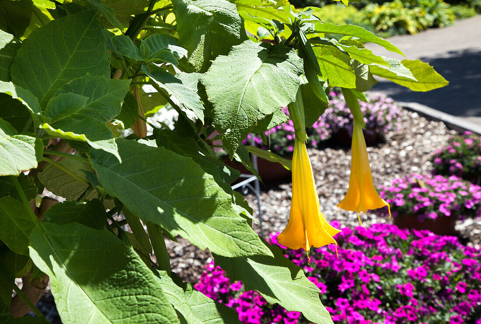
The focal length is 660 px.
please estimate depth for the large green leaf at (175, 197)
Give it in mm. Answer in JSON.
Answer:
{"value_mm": 879}
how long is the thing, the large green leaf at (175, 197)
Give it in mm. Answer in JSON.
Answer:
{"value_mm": 270}
